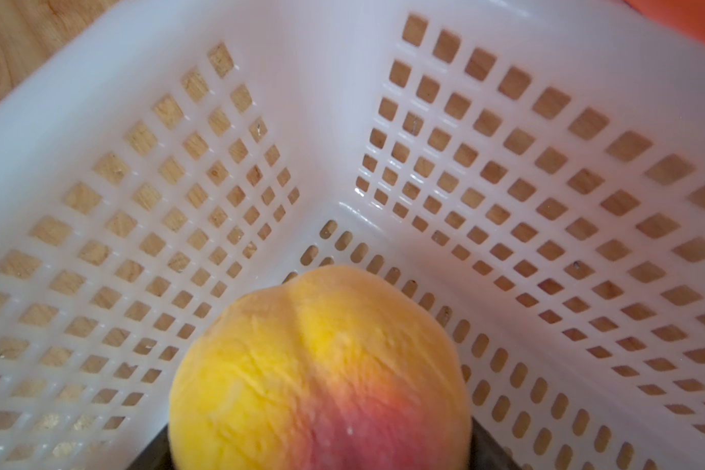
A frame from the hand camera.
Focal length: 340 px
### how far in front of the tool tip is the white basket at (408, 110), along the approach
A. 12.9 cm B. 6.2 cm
B. 6.2 cm

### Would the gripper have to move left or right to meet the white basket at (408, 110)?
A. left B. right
B. right

